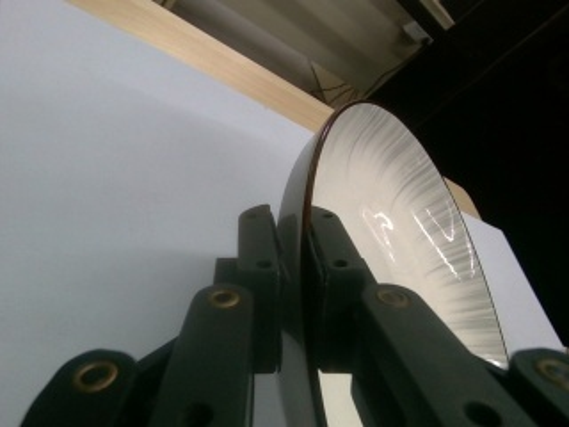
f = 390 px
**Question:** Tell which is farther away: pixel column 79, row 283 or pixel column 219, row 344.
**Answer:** pixel column 79, row 283

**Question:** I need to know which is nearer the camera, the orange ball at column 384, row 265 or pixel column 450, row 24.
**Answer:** no orange ball in this image

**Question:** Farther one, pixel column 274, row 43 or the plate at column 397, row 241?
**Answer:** pixel column 274, row 43

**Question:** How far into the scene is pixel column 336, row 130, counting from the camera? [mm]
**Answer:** 168

